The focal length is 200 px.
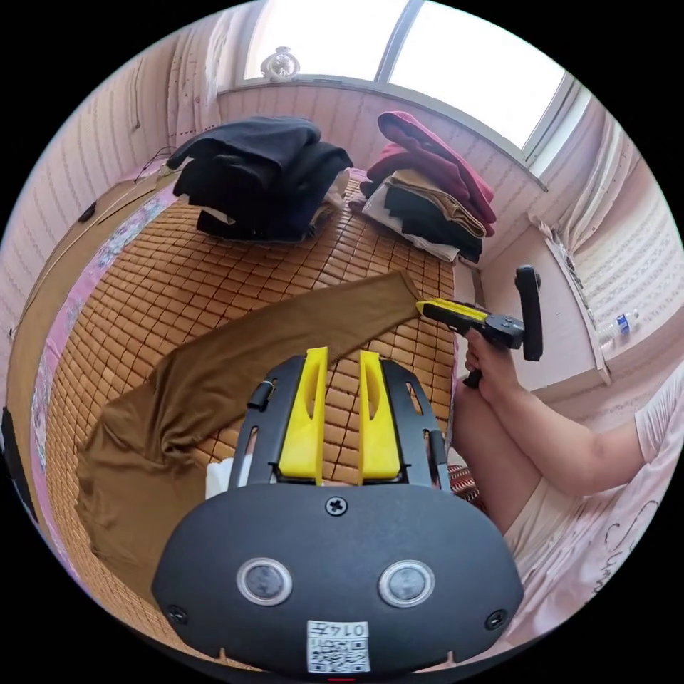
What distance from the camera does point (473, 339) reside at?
9.02 inches

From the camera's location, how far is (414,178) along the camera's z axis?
0.252m

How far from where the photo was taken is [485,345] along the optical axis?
0.218 metres

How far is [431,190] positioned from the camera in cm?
25.0

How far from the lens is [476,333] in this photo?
0.225m

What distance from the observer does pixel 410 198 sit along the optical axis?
0.917 feet

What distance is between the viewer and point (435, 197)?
0.260 metres

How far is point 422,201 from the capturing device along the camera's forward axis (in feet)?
0.907

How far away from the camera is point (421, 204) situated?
28.2cm

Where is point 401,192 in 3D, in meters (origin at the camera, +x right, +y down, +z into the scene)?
(0.097, -0.271, 0.277)
